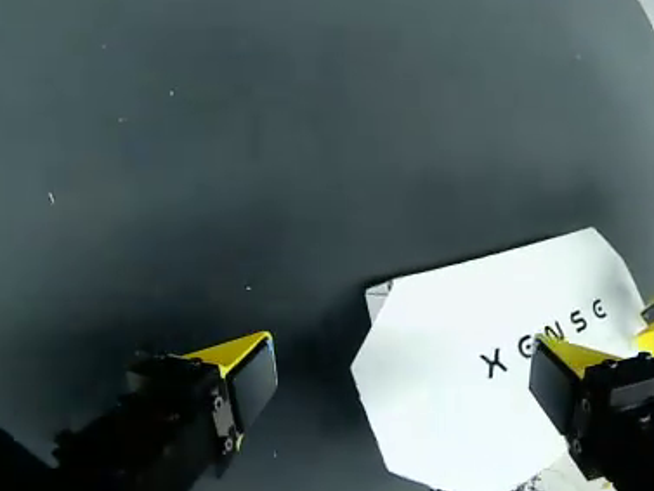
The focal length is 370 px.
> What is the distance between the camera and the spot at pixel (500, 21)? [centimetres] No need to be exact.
approx. 30 centimetres
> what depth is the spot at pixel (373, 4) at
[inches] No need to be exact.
approx. 10 inches
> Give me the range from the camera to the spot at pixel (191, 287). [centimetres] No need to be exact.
approx. 22 centimetres
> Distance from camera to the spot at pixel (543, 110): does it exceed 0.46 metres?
no
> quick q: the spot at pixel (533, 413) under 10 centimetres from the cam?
no
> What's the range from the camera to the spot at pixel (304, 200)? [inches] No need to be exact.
approx. 9 inches
